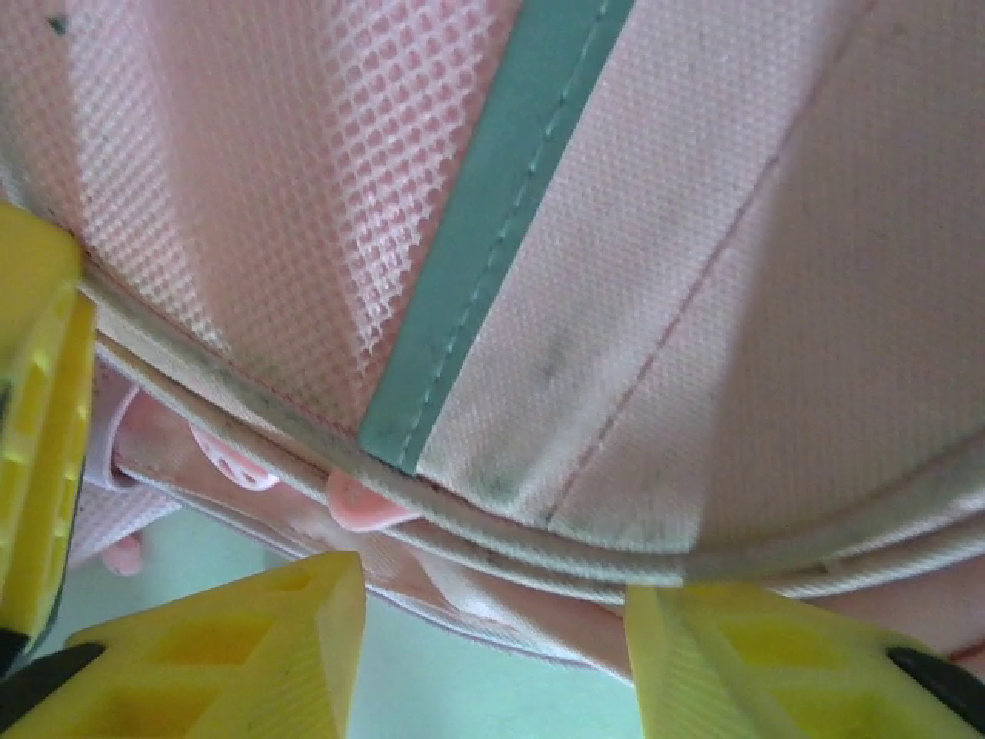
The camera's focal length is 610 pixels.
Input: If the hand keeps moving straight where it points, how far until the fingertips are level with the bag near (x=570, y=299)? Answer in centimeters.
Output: Close to 0.5 centimeters.
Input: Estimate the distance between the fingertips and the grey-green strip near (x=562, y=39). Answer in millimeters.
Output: About 75 millimeters straight-line.
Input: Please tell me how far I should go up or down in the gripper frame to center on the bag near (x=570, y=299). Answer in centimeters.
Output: Move 4.5 centimeters up.
